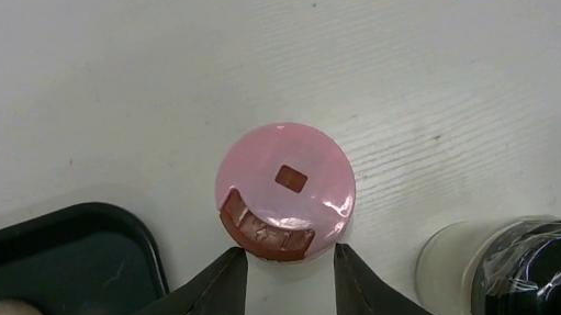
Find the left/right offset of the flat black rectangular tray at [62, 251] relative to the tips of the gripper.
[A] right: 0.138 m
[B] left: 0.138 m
B
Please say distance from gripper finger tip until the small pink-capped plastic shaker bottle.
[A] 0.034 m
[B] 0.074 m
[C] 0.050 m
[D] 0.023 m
D
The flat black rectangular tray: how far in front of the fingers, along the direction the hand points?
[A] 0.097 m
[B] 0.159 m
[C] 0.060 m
C
